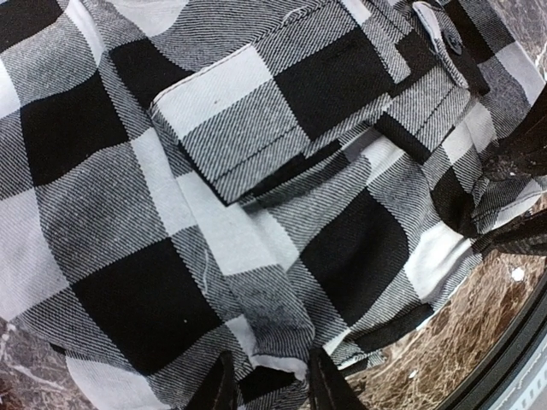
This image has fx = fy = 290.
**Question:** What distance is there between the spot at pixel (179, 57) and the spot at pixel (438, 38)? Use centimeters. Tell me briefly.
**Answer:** ~10 centimetres

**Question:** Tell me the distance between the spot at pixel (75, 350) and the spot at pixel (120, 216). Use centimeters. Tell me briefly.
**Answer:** Around 5 centimetres.

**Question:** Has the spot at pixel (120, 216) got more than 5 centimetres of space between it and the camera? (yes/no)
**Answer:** yes

